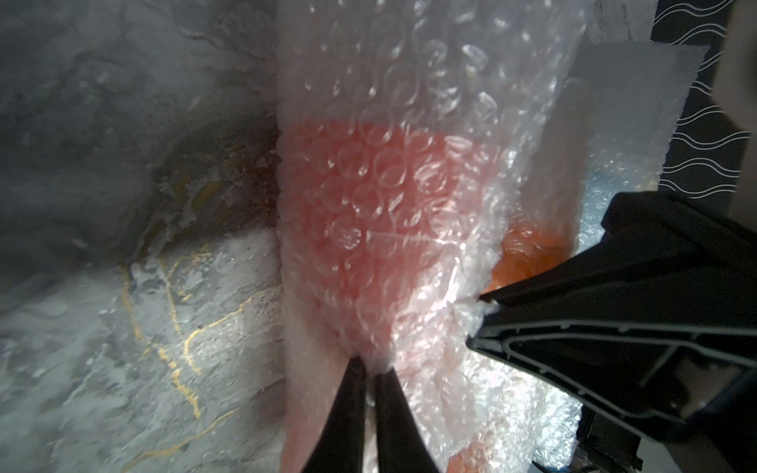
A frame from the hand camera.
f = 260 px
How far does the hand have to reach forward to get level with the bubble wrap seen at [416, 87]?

0.5 in

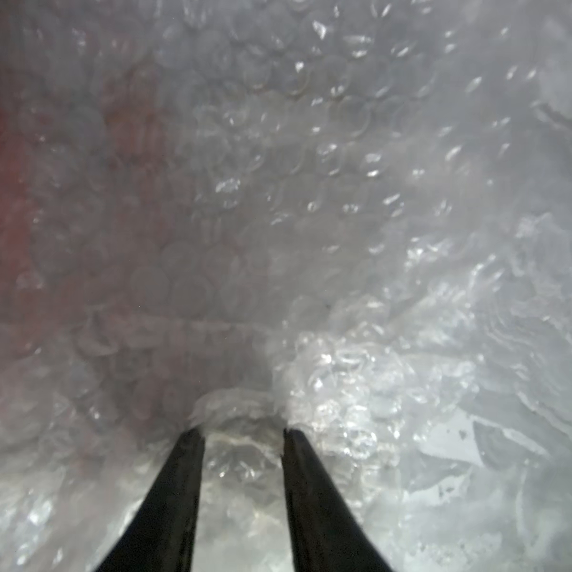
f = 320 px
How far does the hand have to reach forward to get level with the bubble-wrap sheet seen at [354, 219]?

1.0 in

